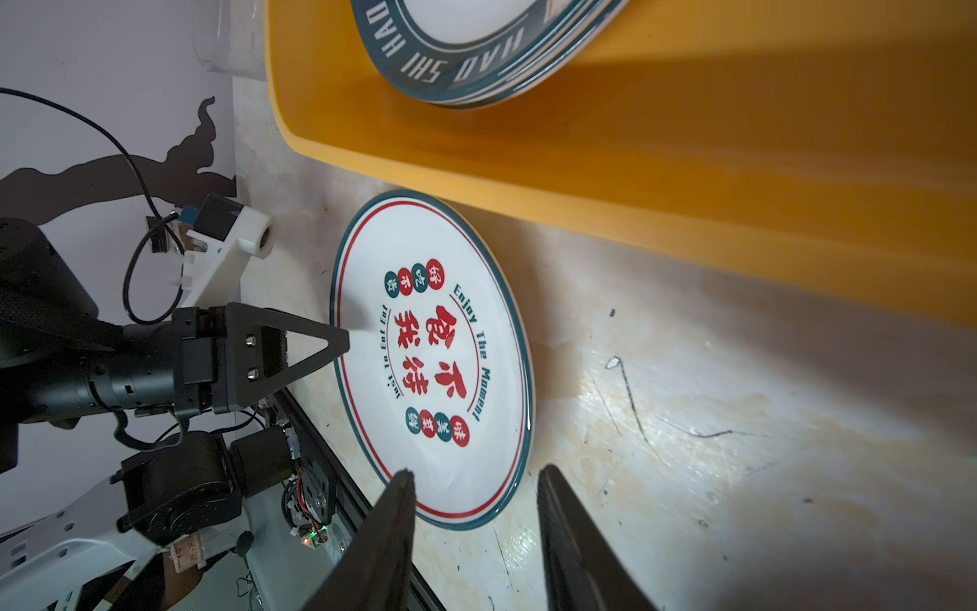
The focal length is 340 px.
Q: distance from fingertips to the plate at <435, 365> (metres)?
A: It's 0.134 m.
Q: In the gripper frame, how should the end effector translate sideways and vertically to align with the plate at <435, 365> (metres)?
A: In the gripper frame, pointing the fingers straight at the plate at <435, 365> calls for a shift of 0.024 m to the left and 0.056 m down.
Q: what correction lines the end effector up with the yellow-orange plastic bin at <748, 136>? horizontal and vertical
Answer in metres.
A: That's 0.089 m to the right and 0.079 m up.
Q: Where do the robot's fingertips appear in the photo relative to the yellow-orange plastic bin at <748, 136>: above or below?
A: In the photo, the robot's fingertips are below the yellow-orange plastic bin at <748, 136>.
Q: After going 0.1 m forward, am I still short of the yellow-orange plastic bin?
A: no
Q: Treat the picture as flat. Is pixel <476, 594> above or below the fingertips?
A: Pixel <476, 594> appears below the fingertips in the picture.
